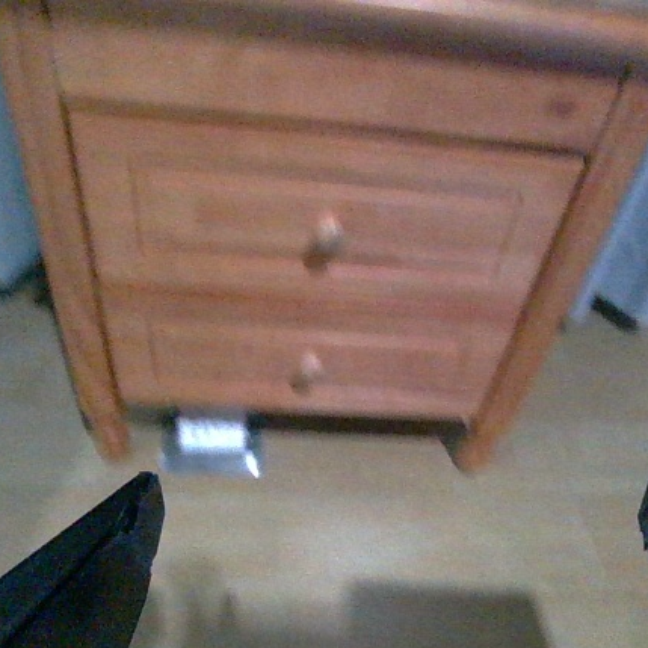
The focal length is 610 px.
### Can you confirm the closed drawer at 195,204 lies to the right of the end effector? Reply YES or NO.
NO

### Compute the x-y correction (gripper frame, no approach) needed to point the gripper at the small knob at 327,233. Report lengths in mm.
Aligning the claw with the small knob at 327,233 in the gripper frame takes 21 mm left and 74 mm down.

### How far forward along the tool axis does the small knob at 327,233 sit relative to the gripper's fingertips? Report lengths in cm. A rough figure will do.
The forward offset of the small knob at 327,233 from the gripper's fingertips along the gripper's axis is 39 cm.

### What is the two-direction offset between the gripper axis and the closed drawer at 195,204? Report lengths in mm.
In the end effector's frame, pointing the fingers straight at the closed drawer at 195,204 calls for a shift of 119 mm left and 48 mm down.

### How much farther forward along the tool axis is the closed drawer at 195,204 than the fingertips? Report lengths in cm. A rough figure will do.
Measured along the approach axis, the fingertips are short of the closed drawer at 195,204 by 38 cm.

